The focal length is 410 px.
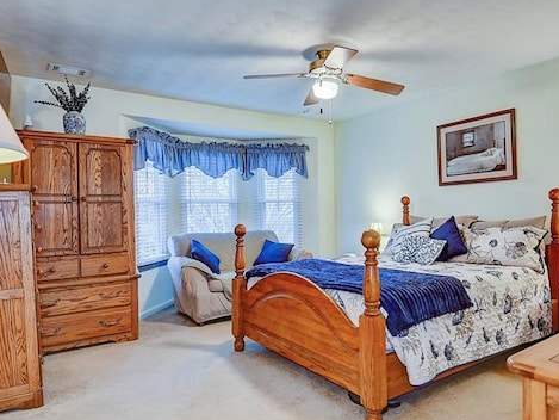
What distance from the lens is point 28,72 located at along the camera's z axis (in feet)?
12.2

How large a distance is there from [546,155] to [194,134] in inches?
159

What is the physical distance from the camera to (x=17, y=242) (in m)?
2.54

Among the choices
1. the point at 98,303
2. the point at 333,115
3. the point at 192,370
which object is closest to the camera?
the point at 192,370

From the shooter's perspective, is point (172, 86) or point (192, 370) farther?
point (172, 86)

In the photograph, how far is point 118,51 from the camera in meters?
3.23

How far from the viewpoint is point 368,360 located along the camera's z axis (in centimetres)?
216

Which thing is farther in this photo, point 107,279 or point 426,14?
point 107,279

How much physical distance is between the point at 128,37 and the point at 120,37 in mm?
49

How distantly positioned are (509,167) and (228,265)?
10.8ft

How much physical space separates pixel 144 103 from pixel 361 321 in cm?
338

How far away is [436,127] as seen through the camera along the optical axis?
14.5 feet

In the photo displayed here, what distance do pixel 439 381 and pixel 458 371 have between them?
7.9 inches

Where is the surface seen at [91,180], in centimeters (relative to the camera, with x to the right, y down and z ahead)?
(-163, -25, 371)

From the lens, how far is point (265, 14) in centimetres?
258

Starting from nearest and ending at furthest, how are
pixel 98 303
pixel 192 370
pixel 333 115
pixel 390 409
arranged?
pixel 390 409 → pixel 192 370 → pixel 98 303 → pixel 333 115

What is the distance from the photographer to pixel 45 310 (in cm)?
348

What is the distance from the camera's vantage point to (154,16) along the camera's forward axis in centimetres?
262

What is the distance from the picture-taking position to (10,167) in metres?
3.51

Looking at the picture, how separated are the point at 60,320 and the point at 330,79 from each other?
2.94m

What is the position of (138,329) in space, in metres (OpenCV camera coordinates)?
(-1.31, 1.12, 3.95)

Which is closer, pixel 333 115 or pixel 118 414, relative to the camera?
pixel 118 414

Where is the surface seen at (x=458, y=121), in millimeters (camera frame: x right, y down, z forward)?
(1866, -924, 4195)
